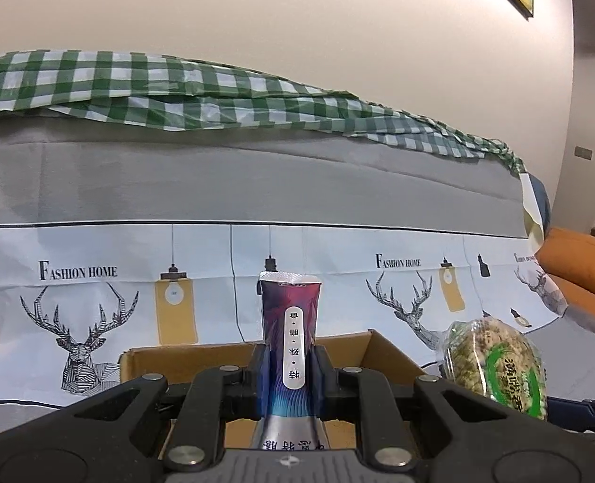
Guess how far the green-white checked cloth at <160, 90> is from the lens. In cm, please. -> 49.8 centimetres
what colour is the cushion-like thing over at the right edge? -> it's orange.
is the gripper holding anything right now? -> yes, it has a shiny purple and blue tube between its fingers.
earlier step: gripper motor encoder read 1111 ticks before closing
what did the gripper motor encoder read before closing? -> it read 1111 ticks.
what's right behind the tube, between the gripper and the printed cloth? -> an open cardboard box
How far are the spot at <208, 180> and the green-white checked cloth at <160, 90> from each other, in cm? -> 17.2 centimetres
